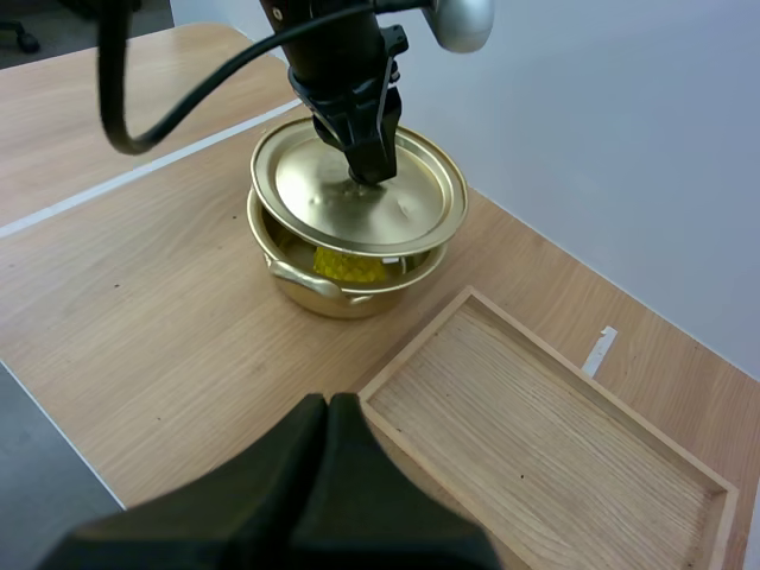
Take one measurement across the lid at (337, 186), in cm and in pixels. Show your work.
Real size ≈ 16.5 cm
Edge pixels: (254, 179), (465, 198)
Size in pixels = √((465 - 254)² + (198 - 179)²) = 212 px
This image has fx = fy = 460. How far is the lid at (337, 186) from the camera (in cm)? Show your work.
Distance from the camera = focal length · real size / size in pixels = 460 · 16.5 / 212 = 35.8 cm
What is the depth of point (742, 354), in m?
0.446
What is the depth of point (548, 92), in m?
0.427
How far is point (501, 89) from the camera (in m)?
0.454
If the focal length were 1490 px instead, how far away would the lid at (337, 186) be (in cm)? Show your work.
Distance from the camera = focal length · real size / size in pixels = 1490 · 16.5 / 212 = 116.0 cm
